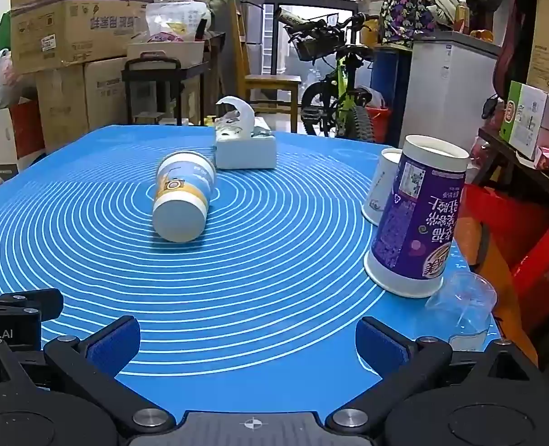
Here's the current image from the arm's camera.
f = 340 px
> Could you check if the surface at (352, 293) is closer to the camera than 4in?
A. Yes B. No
B. No
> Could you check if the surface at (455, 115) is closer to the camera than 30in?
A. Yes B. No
B. No
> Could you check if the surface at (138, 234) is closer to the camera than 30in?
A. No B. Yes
B. Yes
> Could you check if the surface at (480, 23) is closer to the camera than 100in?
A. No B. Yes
B. Yes
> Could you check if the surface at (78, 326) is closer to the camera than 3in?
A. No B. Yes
A. No
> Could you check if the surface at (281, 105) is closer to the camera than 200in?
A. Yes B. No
A. Yes
